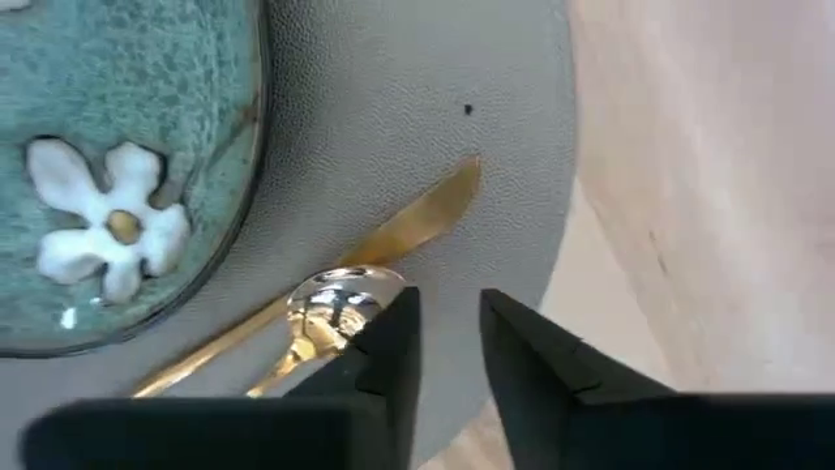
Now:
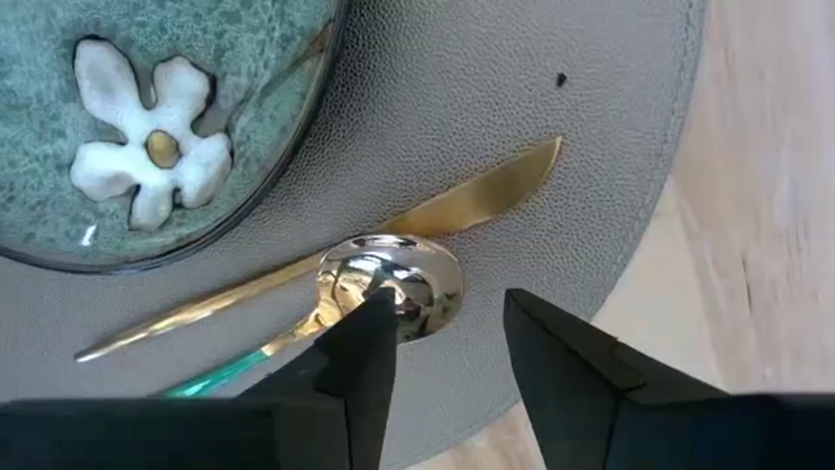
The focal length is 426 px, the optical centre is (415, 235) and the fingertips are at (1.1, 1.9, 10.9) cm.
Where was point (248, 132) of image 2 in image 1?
[201, 199]
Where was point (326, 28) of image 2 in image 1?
[256, 101]
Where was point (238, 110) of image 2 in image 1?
[189, 181]
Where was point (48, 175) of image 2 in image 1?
[16, 269]
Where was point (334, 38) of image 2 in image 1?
[264, 109]
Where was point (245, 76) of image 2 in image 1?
[192, 150]
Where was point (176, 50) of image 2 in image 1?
[124, 136]
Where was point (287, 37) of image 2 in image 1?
[223, 110]
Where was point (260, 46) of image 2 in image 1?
[200, 122]
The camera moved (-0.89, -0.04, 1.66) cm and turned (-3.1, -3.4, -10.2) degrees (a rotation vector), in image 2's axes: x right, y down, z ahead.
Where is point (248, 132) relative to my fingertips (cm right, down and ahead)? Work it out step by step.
Match in image 1: (201, 199)
Lens distortion: small
With the camera's turn undone = (201, 199) rotated by (3.1, 3.4, 10.2) degrees = (242, 143)
Disparity in y = 143 - 132 = 11 px
Pixels from centre = 143 - 235 = -92 px
Depth = (focal length × move down - pixels from centre × move ahead) / disparity = (426 × (-0.04) - (-92) × 1.66) / 11 = (-17.04 - (-152.72)) / 11 = 135.68 / 11 = 12.3 cm
Right of the camera = (x - centre x) × depth / focal length = (248 - 415) × 12.3 / 426 = -4.8 cm
Down from the camera = (y - centre y) × depth / focal length = (132 - 235) × 12.3 / 426 = -3.0 cm
From the fingertips = (right, down, depth) - fingertips = (-4.8, -3.0, 12.3) - (1.1, 1.9, 10.9) = (-5.9, -4.9, 1.4) cm
Between the fingers? no
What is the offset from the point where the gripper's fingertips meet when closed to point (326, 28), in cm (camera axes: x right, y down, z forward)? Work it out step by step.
Match in image 1: (256, 101)
Lens distortion: small
With the camera's turn undone = (256, 101) rotated by (3.1, 3.4, 10.2) degrees = (309, 54)
Disparity in y = 54 - 28 = 26 px
Pixels from centre = 54 - 235 = -181 px
Depth = (focal length × move down - pixels from centre × move ahead) / disparity = (426 × (-0.04) - (-181) × 1.66) / 26 = (-17.04 - (-300.46)) / 26 = 283.42 / 26 = 10.9 cm
Right of the camera = (x - centre x) × depth / focal length = (326 - 415) × 10.9 / 426 = -2.3 cm
Down from the camera = (y - centre y) × depth / focal length = (28 - 235) × 10.9 / 426 = -5.3 cm
From the fingertips = (right, down, depth) - fingertips = (-2.3, -5.3, 10.9) - (1.1, 1.9, 10.9) = (-3.4, -7.2, 0.0) cm
Between the fingers? no
